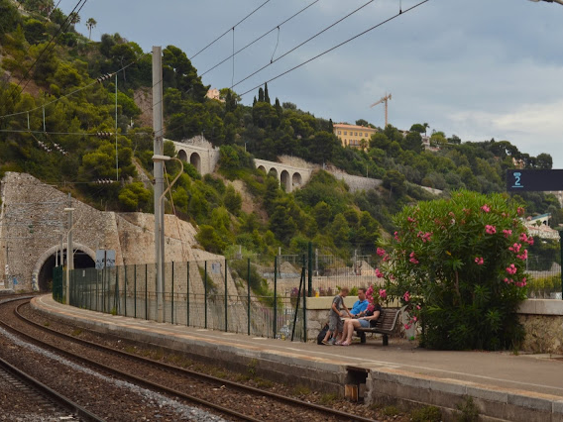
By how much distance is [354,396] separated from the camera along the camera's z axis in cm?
1013

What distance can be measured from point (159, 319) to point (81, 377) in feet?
34.4

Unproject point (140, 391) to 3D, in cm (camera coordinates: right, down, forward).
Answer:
(-226, 290, 1183)

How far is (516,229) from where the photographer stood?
13.5 meters

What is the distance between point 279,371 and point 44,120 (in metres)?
68.0

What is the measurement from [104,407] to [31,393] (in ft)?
7.10

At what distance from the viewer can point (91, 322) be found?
80.5ft

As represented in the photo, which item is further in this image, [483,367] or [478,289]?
[478,289]

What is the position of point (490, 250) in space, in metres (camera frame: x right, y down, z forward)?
(3.77, 0.71, 13.25)

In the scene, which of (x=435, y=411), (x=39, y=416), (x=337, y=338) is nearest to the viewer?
(x=435, y=411)

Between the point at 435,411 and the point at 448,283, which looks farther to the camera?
the point at 448,283

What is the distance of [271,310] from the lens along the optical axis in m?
17.5

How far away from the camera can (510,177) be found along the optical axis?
414 inches

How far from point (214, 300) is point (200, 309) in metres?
1.32

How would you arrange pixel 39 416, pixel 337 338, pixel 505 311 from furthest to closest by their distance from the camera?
pixel 337 338 → pixel 505 311 → pixel 39 416

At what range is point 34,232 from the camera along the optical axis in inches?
2745

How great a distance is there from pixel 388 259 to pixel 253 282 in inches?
194

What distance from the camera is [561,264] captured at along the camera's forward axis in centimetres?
1240

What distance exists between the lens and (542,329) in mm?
12358

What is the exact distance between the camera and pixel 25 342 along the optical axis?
21409 mm

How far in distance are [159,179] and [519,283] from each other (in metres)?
13.9

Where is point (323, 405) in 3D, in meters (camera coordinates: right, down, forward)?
(0.58, 2.70, 10.21)
